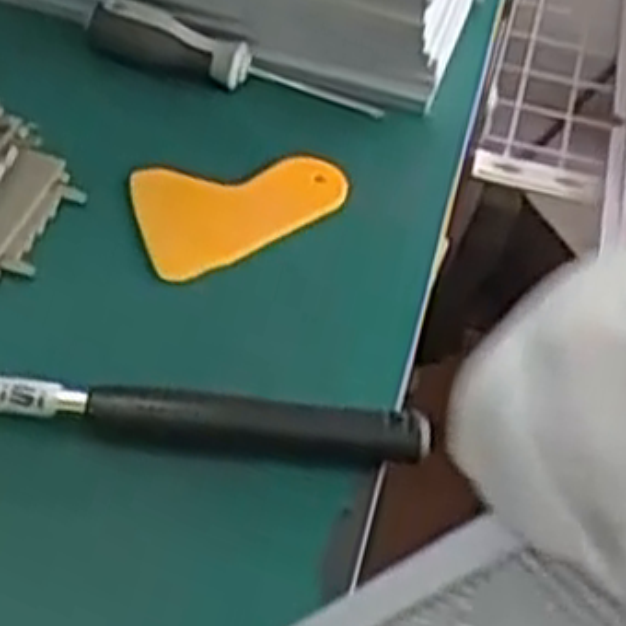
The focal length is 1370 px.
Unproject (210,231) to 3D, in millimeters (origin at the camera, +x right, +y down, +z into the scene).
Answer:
(-46, -37, 611)

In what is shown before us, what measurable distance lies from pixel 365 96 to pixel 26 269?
200 mm

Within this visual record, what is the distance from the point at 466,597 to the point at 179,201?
1.194ft

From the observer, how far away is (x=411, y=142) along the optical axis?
0.692 metres

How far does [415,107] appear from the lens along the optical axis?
690mm

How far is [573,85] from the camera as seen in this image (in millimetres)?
1095

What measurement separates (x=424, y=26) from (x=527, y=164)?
0.331 m

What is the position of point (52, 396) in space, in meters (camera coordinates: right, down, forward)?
(-0.102, 0.033, 0.530)

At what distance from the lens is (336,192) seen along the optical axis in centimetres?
64.7

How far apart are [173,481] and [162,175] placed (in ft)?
0.524

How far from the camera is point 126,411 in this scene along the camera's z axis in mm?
531

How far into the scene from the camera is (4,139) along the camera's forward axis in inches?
24.16

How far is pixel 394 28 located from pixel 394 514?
0.793ft

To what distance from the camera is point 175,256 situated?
1.982ft

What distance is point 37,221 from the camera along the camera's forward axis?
60.6 centimetres

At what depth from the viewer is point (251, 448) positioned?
536 mm

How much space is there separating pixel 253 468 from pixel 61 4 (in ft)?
1.027

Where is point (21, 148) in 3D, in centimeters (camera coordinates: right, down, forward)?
(-13.3, -7.5, 61.5)
